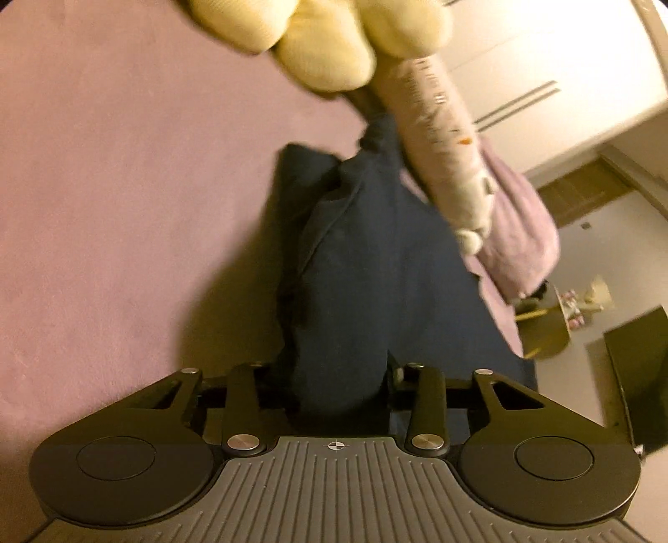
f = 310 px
The camera is separated from the spot at pixel (80,284) by 11 cm.
The camera depth at the spot at pixel (570,148) is 154 cm.
Looking at the spot at pixel (159,47) and the spot at pixel (193,394), the camera sits closer to the spot at pixel (193,394).
Along the camera's viewing axis, the spot at pixel (532,267) is 74 cm out.
The spot at pixel (361,126) and the spot at pixel (87,148) differ in depth, and the closer of them is the spot at pixel (87,148).
The segment joining the spot at pixel (193,394) and the spot at pixel (159,47) has a length of 29 cm.
